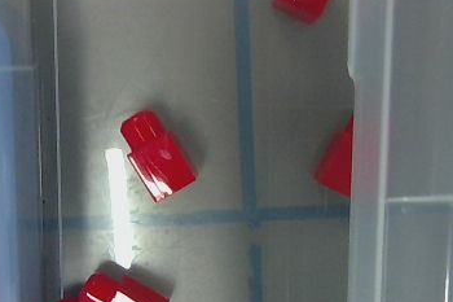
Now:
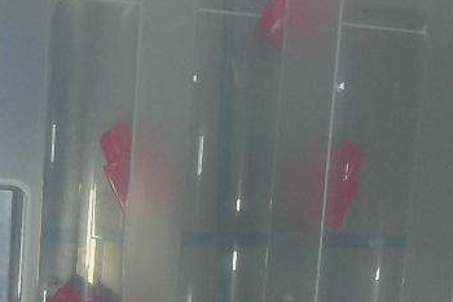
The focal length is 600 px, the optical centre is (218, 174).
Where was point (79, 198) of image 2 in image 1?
[104, 186]
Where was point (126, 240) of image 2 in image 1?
[154, 223]
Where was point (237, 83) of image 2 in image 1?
[254, 57]
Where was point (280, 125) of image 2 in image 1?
[301, 96]
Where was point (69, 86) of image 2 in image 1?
[84, 74]
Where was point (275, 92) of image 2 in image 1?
[293, 63]
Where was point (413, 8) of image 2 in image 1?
out of view
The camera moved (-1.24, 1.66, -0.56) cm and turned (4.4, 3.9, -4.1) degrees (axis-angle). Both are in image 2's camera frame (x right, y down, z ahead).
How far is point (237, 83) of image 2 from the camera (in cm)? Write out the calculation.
Same point in image 1: (254, 57)
Lens distortion: small
With the camera's turn undone = (254, 57) rotated by (-4.4, -3.9, 4.1) degrees = (219, 106)
Parallax in y = 106 - 83 = 23 px
Pixels from centre = 106 - 174 = -68 px
Depth = (focal length · move down - pixels from centre · move ahead) / parallax = (600 · 1.66 - (-68) · (-0.56)) / 23 = (996 - 38.08) / 23 = 957.92 / 23 = 41.6 cm
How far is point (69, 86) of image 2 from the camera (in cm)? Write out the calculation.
Same point in image 1: (84, 74)
Lens distortion: small
With the camera's turn undone = (84, 74) rotated by (-4.4, -3.9, 4.1) degrees = (48, 109)
Parallax in y = 109 - 86 = 23 px
Pixels from centre = 109 - 174 = -65 px
Depth = (focal length · move down - pixels from centre · move ahead) / parallax = (600 · 1.66 - (-65) · (-0.56)) / 23 = (996 - 36.4) / 23 = 959.6 / 23 = 41.7 cm
